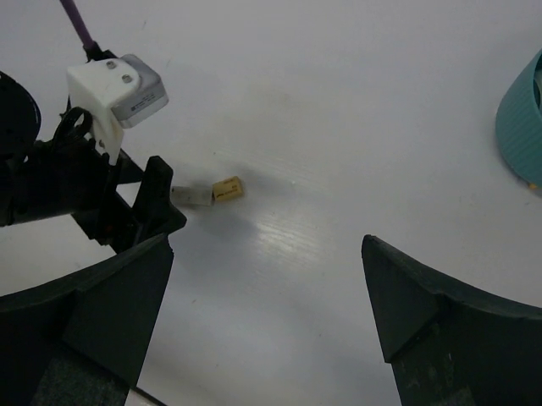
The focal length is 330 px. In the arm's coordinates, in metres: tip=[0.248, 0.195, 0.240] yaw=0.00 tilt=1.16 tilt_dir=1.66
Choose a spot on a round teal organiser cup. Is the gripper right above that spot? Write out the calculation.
Round teal organiser cup: pixel (518, 124)
Where the gripper would land: (316, 274)
Gap right in the image ≈ 0.194 m
Gap up in the image ≈ 0.127 m
Image right, in the arm's axes = (cos(yaw), sin(yaw)) = (cos(0.00), sin(0.00)) = (1.000, 0.000)
Image up, in the arm's axes = (-sin(yaw), cos(yaw)) = (0.000, 1.000)
Move = gap right × image right + gap up × image up = 0.194 × (1.000, 0.000) + 0.127 × (0.000, 1.000) = (0.194, 0.127) m
Goal = tip + move = (0.248, 0.195) + (0.194, 0.127) = (0.442, 0.322) m
Length of the move = √(0.194² + 0.127²) = 0.232 m
Lined up (within 0.02 m)? 0.232 ≥ 0.02, so no
